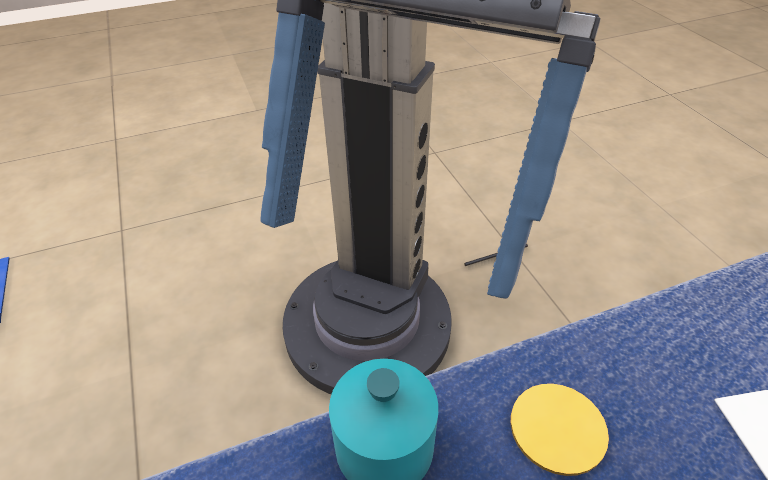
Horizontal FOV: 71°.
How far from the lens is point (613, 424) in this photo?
515 mm

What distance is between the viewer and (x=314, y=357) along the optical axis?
1.430m

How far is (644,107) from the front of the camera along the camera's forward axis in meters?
2.394

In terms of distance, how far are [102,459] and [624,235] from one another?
5.483ft

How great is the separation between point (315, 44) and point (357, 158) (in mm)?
908

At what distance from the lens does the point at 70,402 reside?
1394mm

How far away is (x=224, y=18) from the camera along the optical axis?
3.148 meters

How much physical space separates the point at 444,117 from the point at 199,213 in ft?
3.660

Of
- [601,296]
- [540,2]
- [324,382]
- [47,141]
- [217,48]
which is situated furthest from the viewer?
[217,48]

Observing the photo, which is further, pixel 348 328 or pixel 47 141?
pixel 47 141

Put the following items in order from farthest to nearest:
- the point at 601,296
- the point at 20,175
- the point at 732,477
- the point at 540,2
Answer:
the point at 20,175, the point at 601,296, the point at 732,477, the point at 540,2

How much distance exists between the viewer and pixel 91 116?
94.14 inches

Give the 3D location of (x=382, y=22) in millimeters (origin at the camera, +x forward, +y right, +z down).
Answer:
(966, -3, -392)

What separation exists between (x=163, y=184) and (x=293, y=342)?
0.960 meters

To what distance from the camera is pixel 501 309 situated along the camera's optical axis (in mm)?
1595

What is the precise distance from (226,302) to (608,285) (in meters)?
1.174

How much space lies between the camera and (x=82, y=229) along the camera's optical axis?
1864 mm

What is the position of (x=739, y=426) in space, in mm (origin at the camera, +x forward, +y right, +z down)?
(509, 338, 177)

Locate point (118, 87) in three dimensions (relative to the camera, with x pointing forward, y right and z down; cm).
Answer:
(257.6, -127.7, -73.3)

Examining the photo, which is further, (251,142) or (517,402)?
(251,142)

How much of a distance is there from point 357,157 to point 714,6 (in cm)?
308.9

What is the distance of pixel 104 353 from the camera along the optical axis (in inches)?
59.06

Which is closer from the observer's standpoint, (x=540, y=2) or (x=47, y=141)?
(x=540, y=2)
